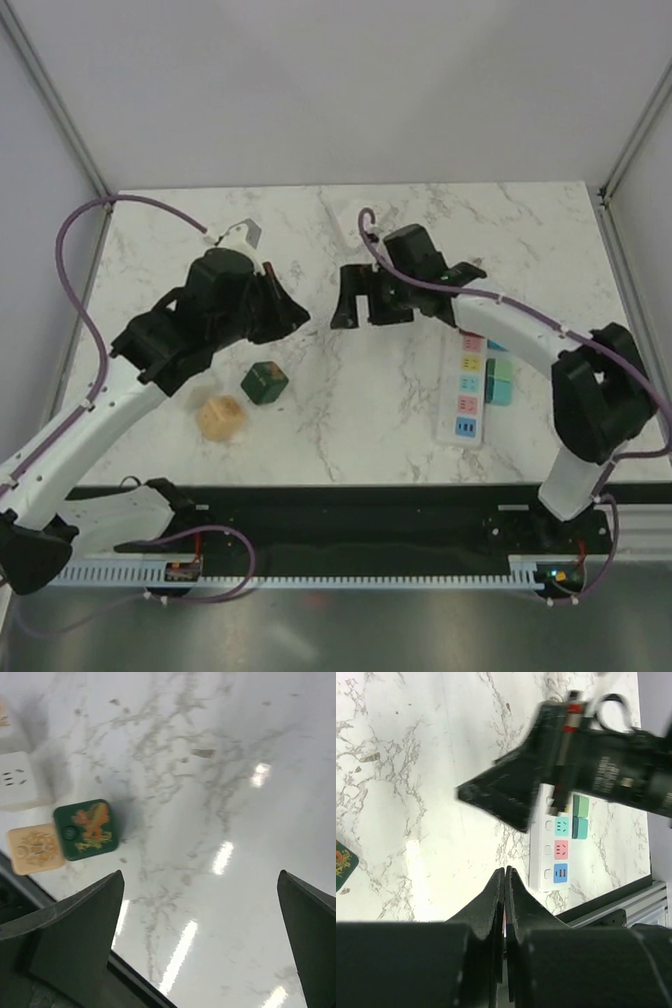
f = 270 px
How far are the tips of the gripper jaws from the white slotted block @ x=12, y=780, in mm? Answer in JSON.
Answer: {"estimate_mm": 301}
